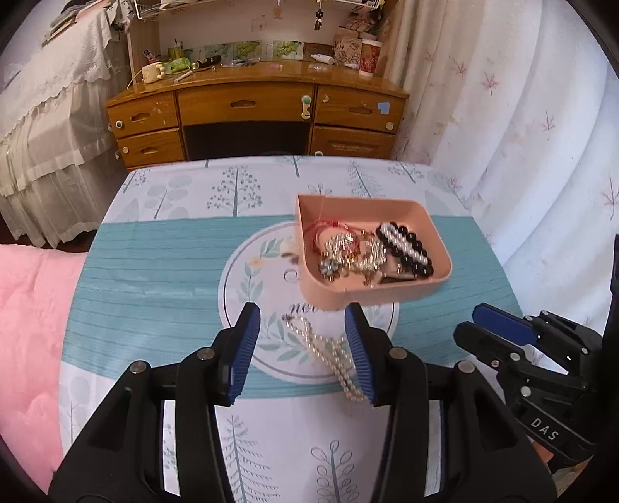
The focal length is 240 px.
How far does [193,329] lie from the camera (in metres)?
0.22

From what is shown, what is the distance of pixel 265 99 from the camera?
71.1cm

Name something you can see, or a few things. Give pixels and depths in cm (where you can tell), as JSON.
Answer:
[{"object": "red cord", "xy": [321, 226]}, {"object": "black bead bracelet", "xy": [416, 247]}, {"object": "pink blanket", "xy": [31, 329]}, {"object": "white curtain", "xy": [522, 116]}, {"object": "pink tray", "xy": [437, 236], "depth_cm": 27.2}, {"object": "wooden desk", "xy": [255, 112], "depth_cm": 74.6}]

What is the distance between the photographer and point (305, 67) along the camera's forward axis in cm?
81.8

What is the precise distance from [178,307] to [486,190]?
2.144 feet

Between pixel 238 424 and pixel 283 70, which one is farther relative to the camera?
pixel 283 70

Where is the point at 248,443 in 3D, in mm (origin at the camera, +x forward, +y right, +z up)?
(155, -50, -181)

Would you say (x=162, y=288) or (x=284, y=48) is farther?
(x=284, y=48)

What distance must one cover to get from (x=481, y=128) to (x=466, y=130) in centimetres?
4.9

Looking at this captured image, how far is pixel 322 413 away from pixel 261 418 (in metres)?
0.06

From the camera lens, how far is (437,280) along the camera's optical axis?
8.97 inches

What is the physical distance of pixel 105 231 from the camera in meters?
0.29

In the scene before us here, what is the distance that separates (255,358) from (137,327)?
14.3 centimetres

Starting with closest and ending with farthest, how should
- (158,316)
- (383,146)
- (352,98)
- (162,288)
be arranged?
(158,316) < (162,288) < (352,98) < (383,146)

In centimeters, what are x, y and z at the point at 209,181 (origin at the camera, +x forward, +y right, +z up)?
(37.1, -15.8, 10.5)

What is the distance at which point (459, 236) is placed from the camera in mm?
340

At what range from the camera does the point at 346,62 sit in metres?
0.91

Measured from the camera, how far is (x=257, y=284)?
0.26 m
